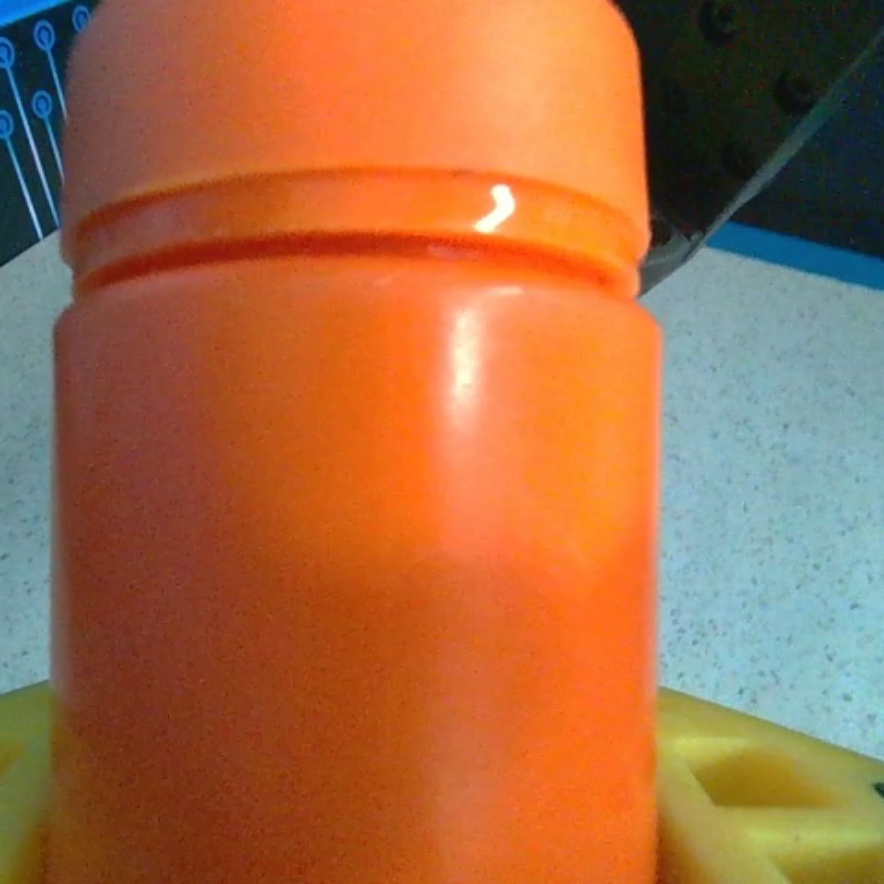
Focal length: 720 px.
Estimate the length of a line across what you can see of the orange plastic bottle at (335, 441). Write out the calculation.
Real size ≈ 4.8 cm
Edge pixels: (57, 439), (656, 444)
Apparent size = √((656 - 57)² + (444 - 439)²) = 599 px
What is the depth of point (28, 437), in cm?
39.6
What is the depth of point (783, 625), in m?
0.323
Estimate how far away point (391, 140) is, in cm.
4.7
